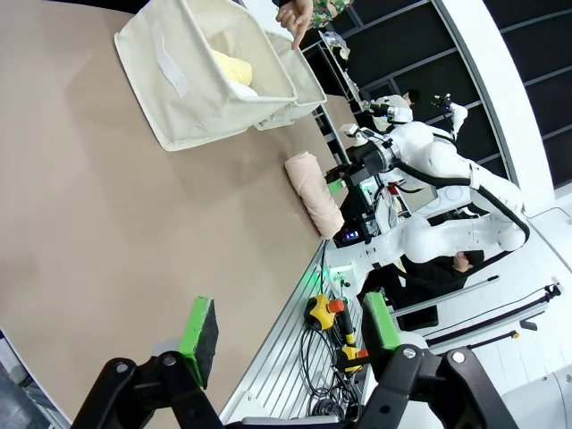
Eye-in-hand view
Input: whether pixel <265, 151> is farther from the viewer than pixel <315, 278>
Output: nope
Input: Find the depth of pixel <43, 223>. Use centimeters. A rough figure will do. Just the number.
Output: 24
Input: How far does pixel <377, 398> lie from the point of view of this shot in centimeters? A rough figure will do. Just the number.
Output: 8
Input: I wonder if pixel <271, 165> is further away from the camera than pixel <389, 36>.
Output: nope
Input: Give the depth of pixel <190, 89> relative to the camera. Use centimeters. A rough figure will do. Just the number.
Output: 38
